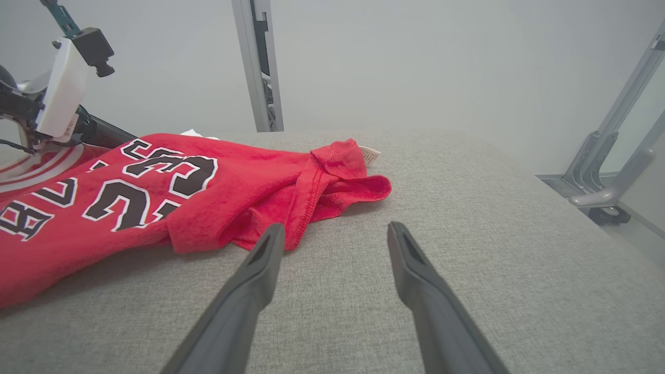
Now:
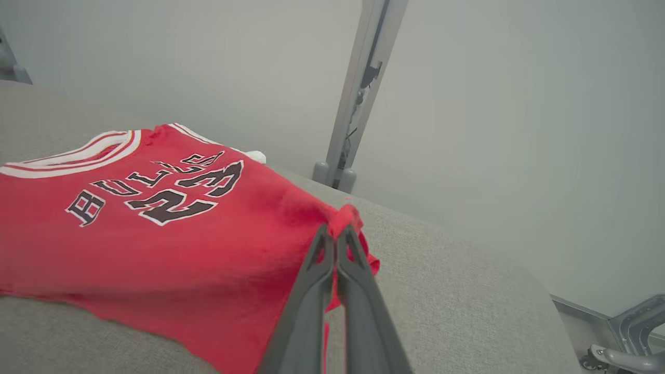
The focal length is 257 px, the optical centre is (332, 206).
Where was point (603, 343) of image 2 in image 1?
[566, 196]
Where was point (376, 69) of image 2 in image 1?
[264, 22]
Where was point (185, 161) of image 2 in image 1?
hidden
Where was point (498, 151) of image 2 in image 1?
[403, 56]
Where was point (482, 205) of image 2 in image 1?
[413, 115]
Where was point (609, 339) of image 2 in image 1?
[570, 192]
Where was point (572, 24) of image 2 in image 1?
out of view
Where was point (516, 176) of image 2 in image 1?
[428, 74]
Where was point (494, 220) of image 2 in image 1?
[429, 125]
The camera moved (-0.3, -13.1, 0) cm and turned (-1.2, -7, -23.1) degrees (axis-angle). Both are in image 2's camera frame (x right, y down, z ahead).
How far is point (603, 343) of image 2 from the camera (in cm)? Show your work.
Match in image 1: (566, 196)
Lens distortion: too large to triangulate
Depth ≈ 69.4 cm
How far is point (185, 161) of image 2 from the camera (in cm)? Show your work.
Match in image 1: hidden, so can't triangulate
Depth ≈ 32.3 cm
